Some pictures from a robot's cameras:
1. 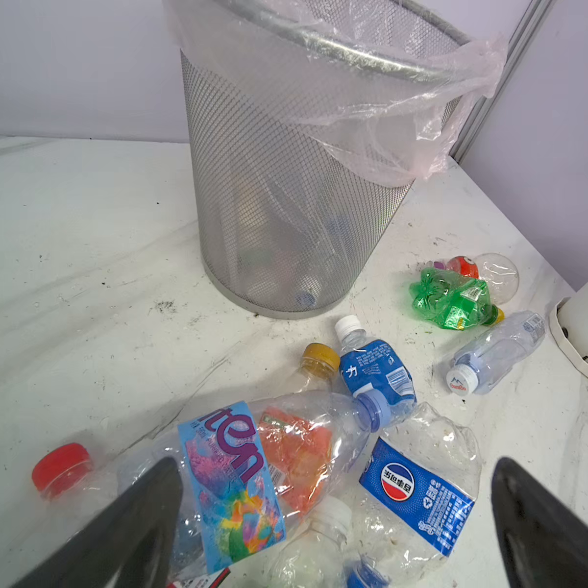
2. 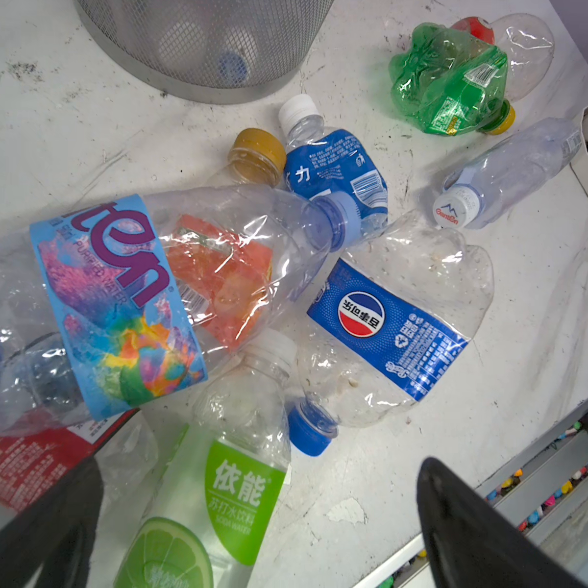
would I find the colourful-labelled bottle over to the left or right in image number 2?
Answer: left
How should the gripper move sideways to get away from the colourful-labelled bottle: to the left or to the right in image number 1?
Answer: left
